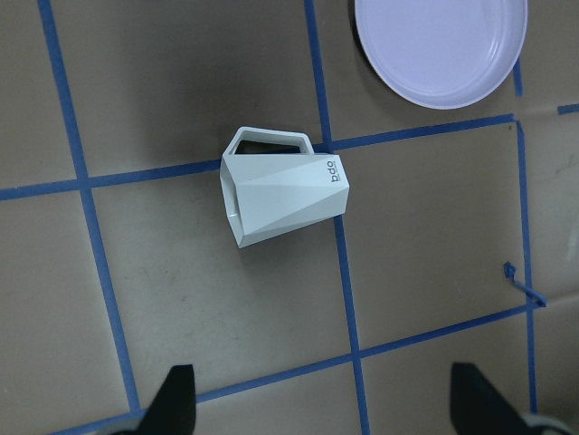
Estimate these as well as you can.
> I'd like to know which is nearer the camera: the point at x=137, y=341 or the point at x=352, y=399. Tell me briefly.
The closer one is the point at x=137, y=341.
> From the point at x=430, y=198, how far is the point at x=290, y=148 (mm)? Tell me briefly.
Somewhere around 172 millimetres.
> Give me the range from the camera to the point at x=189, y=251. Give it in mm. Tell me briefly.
I'd estimate 415 millimetres.
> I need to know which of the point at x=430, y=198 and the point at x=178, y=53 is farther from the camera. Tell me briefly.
My answer is the point at x=430, y=198.
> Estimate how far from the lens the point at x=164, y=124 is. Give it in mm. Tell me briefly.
That's 394 millimetres.
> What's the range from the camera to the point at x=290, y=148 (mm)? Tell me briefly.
Estimated at 429 millimetres.
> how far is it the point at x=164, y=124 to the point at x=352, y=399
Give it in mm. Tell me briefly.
Straight line: 362 millimetres.
